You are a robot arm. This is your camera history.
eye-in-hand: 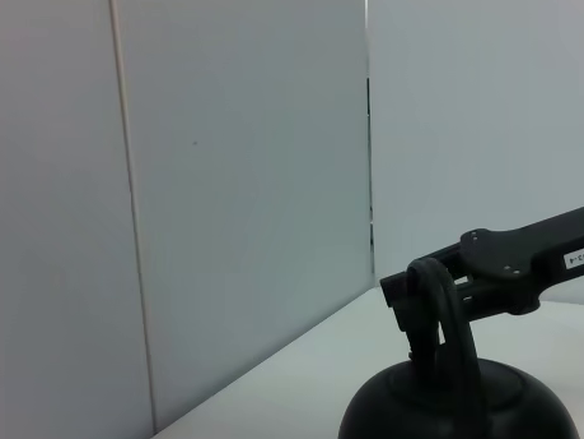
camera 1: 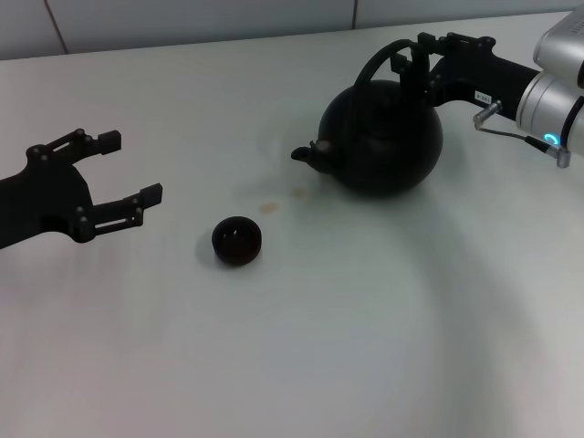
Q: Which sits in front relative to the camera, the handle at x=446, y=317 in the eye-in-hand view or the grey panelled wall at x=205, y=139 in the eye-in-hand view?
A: The handle is nearer the lens.
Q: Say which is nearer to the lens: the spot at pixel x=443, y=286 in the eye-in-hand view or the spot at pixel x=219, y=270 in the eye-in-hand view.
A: Pretty sure it's the spot at pixel x=443, y=286 in the eye-in-hand view.
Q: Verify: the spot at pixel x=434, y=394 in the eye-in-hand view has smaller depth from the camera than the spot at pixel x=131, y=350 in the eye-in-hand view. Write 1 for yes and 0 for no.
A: 1
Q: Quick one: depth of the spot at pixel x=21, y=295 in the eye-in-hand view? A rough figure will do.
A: 18 in or so.
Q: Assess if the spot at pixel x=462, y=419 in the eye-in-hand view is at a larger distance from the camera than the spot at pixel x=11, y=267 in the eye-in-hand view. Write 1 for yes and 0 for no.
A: 0
